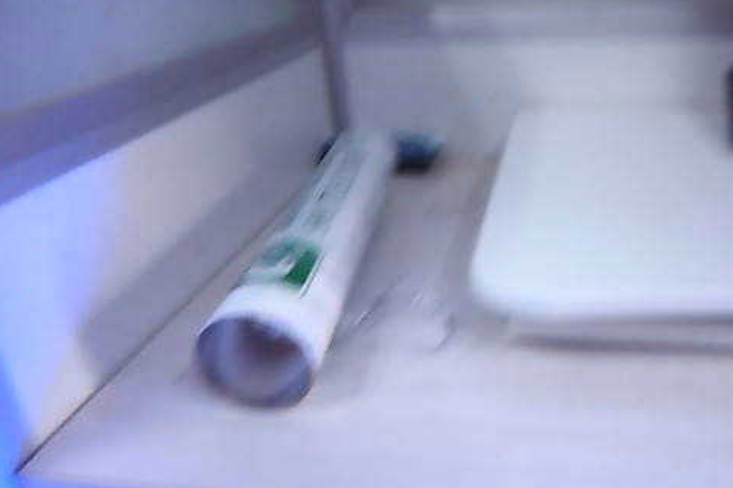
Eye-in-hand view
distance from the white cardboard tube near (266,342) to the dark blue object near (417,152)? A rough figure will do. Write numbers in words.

Forty-five centimetres.

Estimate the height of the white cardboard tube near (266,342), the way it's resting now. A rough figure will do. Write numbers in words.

Seven centimetres.

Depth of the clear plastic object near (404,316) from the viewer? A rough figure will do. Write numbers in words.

Fifty-one centimetres.

